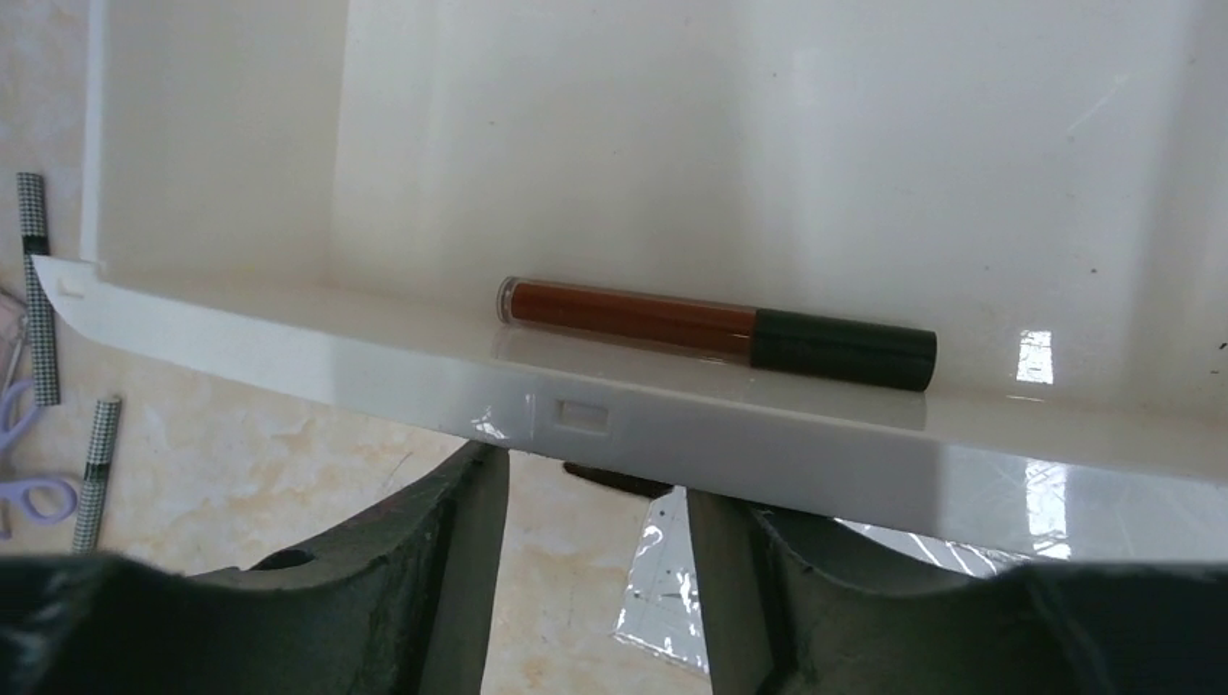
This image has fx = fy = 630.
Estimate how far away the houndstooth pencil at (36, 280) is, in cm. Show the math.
True span ~ 13.0 cm
Edge pixels: (29, 173), (46, 406)
Apparent span = sqrt((46 - 29)**2 + (406 - 173)**2) = 234 px
Distance from the camera = focal length * true span / apparent span = 630 * 13.0 / 234 = 35.0 cm
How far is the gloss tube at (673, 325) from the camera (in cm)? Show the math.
True span ~ 10.0 cm
Edge pixels: (499, 300), (934, 363)
Apparent span = sqrt((934 - 499)**2 + (363 - 300)**2) = 440 px
Distance from the camera = focal length * true span / apparent span = 630 * 10.0 / 440 = 14.3 cm
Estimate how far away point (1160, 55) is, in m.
0.127
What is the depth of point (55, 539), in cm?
35.3
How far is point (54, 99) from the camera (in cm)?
34.4
